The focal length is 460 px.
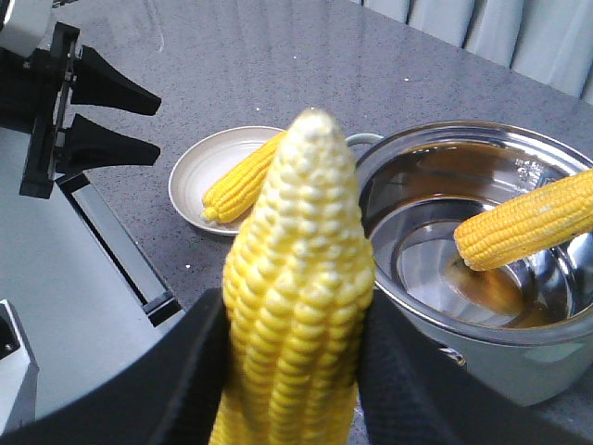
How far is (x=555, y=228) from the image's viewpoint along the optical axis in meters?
0.350

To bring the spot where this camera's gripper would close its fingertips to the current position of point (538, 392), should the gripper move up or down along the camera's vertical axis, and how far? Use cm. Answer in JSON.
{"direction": "down", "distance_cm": 11.4}

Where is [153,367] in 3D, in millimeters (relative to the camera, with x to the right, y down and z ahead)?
(-24, 28, 80)

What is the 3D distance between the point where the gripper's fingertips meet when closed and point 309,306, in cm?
2.5

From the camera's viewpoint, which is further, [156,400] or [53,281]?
[53,281]

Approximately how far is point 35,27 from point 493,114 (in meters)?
0.596

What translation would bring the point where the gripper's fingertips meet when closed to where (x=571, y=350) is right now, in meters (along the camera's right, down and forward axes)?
(0.195, 0.071, 0.207)

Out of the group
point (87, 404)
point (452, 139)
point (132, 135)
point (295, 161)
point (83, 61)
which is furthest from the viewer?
point (132, 135)

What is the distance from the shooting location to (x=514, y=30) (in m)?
0.723

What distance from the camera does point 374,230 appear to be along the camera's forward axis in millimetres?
469

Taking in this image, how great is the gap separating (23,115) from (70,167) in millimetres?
50

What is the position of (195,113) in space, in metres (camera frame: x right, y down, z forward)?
(-0.158, -0.150, 0.735)

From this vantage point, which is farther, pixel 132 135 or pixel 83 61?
pixel 132 135

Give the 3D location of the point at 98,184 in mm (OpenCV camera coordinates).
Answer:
(-271, -33, 641)

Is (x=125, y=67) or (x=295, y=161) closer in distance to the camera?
(x=295, y=161)

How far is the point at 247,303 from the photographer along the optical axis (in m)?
0.099

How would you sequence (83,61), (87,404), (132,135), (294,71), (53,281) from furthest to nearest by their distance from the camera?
(53,281), (294,71), (132,135), (83,61), (87,404)

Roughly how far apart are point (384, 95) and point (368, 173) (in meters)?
0.345

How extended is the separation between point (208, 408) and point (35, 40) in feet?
0.982

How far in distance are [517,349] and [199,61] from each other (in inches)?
28.21

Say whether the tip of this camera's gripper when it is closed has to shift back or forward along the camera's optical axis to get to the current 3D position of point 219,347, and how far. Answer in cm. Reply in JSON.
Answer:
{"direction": "back", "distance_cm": 2.0}

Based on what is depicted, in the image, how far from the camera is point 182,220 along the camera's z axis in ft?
1.905

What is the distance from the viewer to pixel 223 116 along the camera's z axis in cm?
72.4

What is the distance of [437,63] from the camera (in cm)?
78.8

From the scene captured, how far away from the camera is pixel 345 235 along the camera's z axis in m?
0.097

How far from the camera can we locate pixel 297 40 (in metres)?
0.879

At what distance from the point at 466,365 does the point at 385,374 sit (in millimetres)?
278
